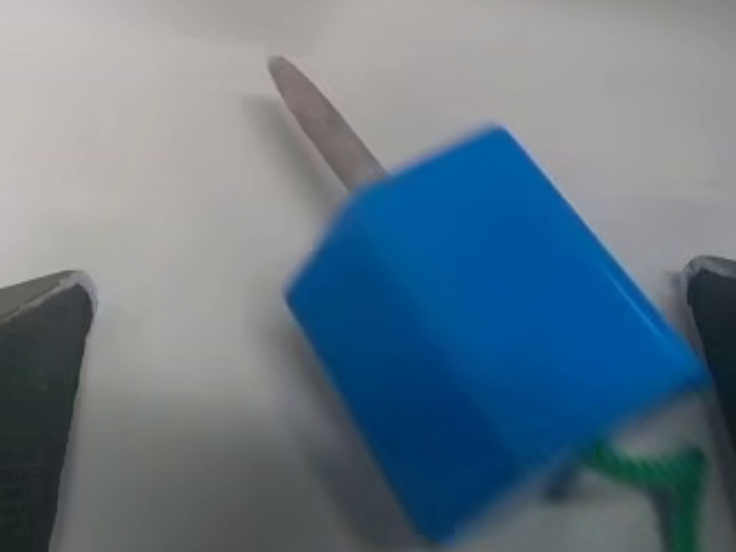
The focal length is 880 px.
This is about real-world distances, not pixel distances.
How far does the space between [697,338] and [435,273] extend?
1.49 inches

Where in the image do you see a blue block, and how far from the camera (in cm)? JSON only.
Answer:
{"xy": [484, 329], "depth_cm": 8.1}

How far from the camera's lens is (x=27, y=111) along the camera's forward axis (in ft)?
0.38

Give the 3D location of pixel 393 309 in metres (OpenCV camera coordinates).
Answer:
(0.002, 0.003, 0.084)

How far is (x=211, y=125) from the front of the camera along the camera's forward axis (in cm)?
11.4

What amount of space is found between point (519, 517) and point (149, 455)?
0.133 feet

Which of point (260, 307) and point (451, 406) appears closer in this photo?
point (451, 406)

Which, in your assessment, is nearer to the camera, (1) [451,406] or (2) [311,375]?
(1) [451,406]

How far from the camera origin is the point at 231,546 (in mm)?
93

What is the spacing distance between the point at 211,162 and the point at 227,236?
0.036 ft

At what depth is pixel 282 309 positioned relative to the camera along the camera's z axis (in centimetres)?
10.4

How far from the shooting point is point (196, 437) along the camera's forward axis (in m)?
0.10

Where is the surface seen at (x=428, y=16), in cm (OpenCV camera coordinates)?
(0.8, -3.7, 12.2)

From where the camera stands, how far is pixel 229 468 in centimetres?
9.6

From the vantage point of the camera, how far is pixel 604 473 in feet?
0.32

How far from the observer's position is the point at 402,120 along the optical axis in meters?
0.12

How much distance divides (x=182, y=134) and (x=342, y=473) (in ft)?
0.16

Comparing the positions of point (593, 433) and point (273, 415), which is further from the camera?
point (273, 415)
